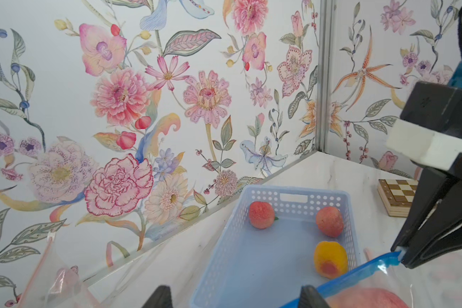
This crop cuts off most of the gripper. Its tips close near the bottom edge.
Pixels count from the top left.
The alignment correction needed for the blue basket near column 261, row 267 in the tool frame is 5.4 cm right and 31.6 cm down.
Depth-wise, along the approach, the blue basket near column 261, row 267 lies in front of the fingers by 29.4 cm.
